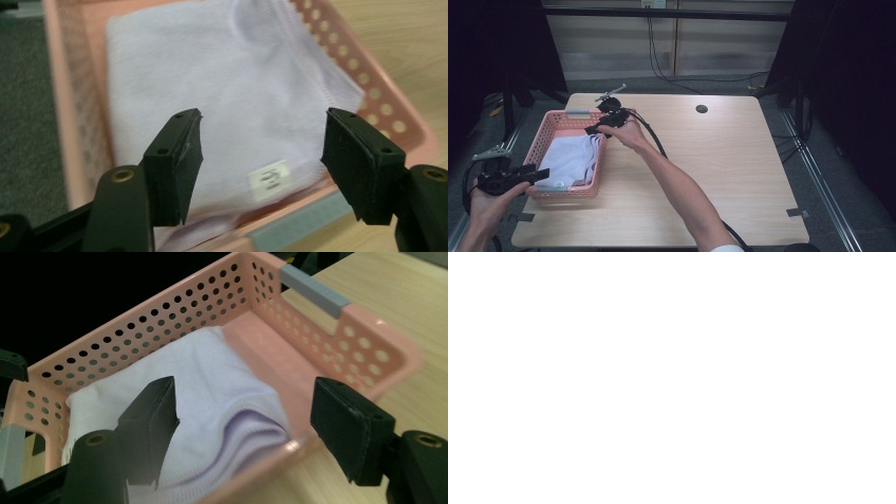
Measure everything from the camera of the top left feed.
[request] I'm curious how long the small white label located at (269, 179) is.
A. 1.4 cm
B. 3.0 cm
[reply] B
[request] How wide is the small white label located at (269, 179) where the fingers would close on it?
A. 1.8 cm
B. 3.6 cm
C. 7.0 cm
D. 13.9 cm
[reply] A
